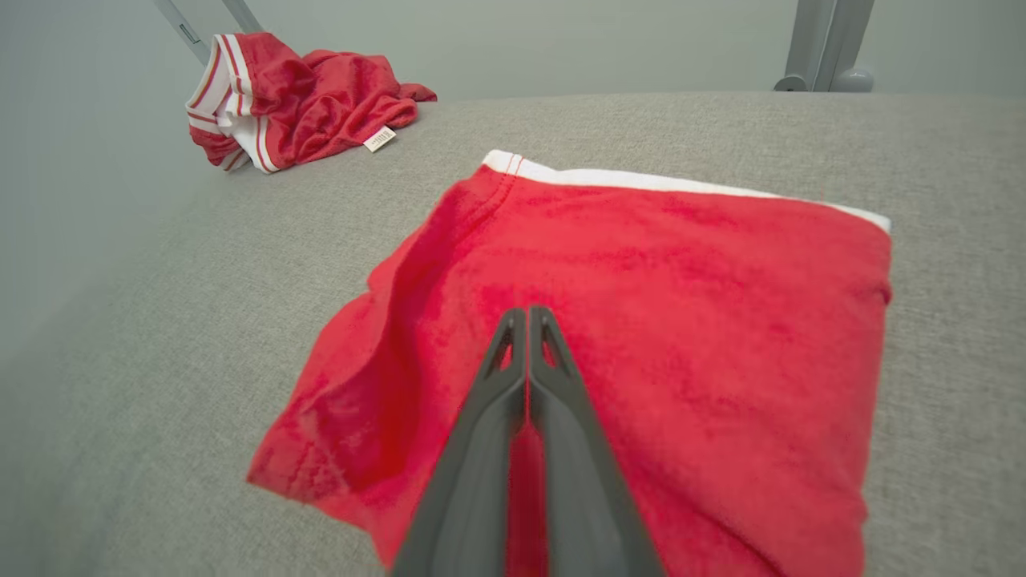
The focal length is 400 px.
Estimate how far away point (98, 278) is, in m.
0.36
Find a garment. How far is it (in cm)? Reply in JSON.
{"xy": [283, 109], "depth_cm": 36.6}
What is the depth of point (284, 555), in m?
0.15
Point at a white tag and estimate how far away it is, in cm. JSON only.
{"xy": [382, 135], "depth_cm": 34.9}
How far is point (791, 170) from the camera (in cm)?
20.0
